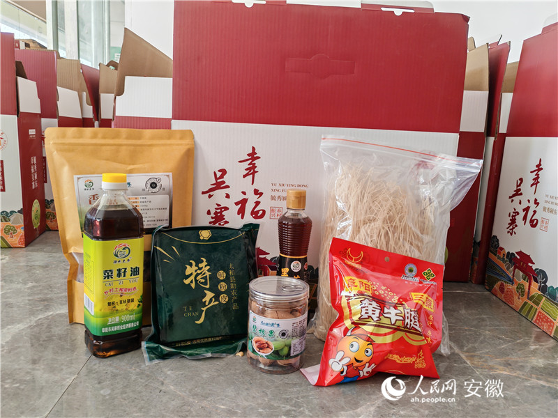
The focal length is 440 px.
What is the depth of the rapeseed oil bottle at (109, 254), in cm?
64.4
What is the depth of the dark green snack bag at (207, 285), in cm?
66.2
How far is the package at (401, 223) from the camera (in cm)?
72.8
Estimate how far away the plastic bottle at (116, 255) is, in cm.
64.4
